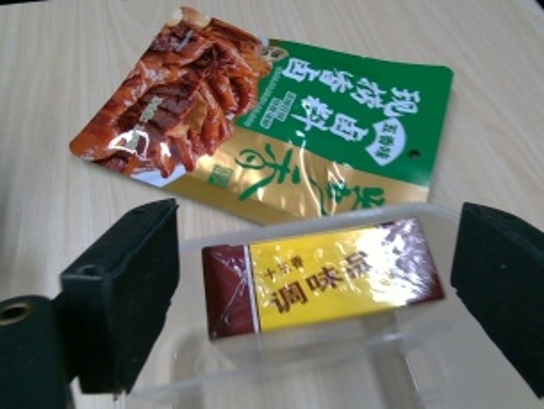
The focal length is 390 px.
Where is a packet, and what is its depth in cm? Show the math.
Pixel: (282, 129)
Edge pixels: (117, 90), (433, 163)
Apparent size = √((433 − 117)² + (163 − 90)²) = 324 px
Real size ≈ 22.8 cm
Distance = focal length × real size ÷ apparent size = 390 × 22.8 ÷ 324 = 27.4 cm
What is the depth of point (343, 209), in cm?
23.9
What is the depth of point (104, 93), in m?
0.289
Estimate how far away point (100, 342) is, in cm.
6.5
